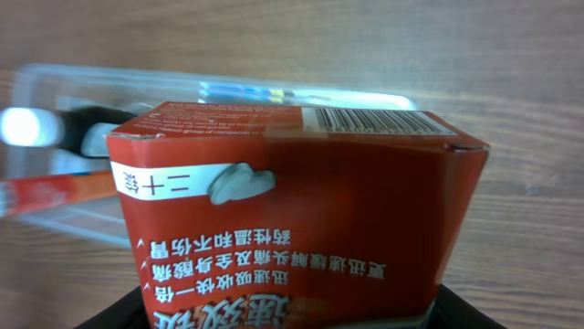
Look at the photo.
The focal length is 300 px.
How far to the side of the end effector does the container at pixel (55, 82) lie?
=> Looks like 28.6 cm left.
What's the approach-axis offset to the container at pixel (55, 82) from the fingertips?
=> The container at pixel (55, 82) is 29.0 cm ahead.
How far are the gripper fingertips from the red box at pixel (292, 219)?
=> Around 4.3 cm to the red box at pixel (292, 219).
